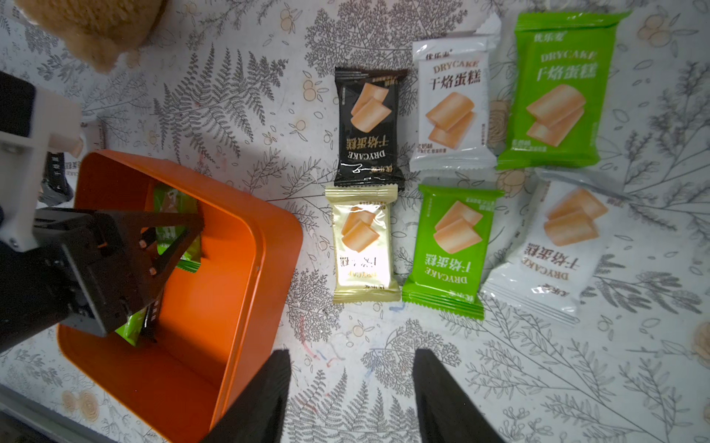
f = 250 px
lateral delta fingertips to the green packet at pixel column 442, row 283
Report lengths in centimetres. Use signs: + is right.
6.0
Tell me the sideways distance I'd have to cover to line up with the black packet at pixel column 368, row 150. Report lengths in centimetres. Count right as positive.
1.1
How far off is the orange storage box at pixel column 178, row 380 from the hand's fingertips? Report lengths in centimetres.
25.2
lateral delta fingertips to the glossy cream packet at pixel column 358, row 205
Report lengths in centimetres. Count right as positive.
0.4
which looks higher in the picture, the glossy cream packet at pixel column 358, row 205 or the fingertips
the glossy cream packet at pixel column 358, row 205
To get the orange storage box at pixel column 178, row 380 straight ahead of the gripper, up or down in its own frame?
down
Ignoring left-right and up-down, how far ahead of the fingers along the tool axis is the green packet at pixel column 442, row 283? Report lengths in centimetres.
7.1
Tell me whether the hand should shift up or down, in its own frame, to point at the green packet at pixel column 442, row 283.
down
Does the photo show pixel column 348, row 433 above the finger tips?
no
